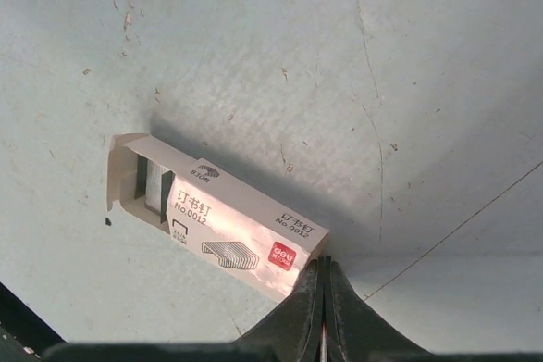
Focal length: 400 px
Q1. Could you tell me whether the small cardboard staple box would fit into a gap 1 centimeter wide?
A1. nope

Q2. Estimate the distance between the camera and the small cardboard staple box.
A2. 13.3 centimeters

